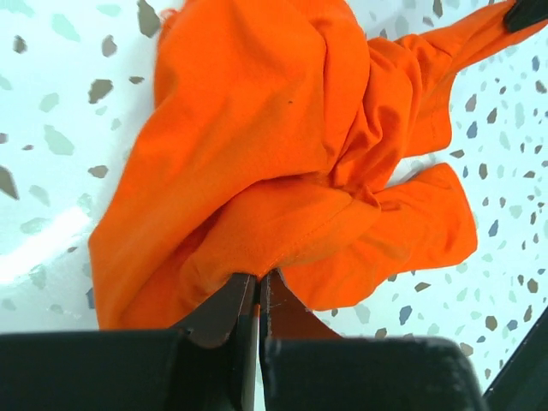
| the point at (109, 254) ↔ the point at (217, 175) distance (cm) | 7.8 |
| the point at (247, 27) ↔ the point at (478, 132) distance (cm) | 26.9 |
| the point at (366, 288) ↔ the point at (81, 173) distance (cm) | 20.3 |
| the point at (456, 393) depth (cm) | 3.0 |
| closest between the point at (109, 254) and the point at (81, 173) | point at (109, 254) |
| the point at (478, 132) camera distance (cm) | 33.0 |
